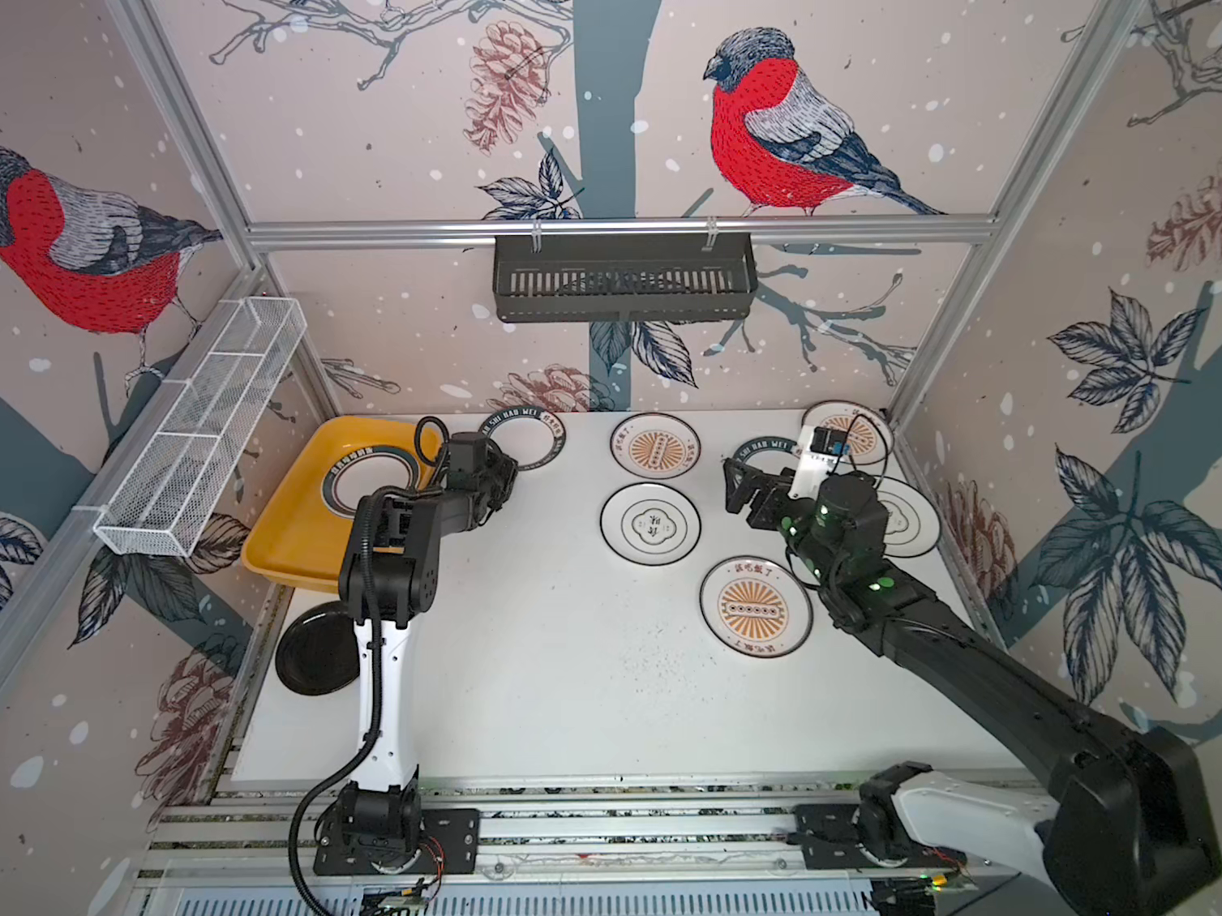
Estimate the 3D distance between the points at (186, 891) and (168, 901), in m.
0.020
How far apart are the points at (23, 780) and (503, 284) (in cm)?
82.7
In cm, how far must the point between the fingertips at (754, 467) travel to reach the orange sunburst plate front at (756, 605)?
26.9
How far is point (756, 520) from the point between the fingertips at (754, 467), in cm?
11.1
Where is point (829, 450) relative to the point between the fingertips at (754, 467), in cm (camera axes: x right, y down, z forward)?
5.1, -1.9, -12.6
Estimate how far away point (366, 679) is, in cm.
63.9
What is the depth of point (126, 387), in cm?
73.4
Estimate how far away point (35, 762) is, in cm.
60.1
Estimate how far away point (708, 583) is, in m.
0.971
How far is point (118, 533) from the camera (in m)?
0.637
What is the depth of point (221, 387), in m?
0.847
